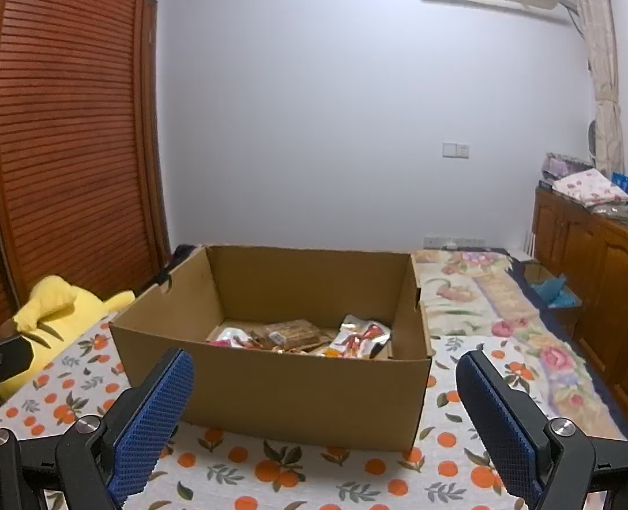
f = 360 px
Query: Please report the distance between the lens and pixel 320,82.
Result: approx. 1.97 meters
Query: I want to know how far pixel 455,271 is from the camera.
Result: approx. 1.35 meters
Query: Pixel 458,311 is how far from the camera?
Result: approx. 1.07 meters
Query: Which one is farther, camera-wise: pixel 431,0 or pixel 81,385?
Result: pixel 431,0
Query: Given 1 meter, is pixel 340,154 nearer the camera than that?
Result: no
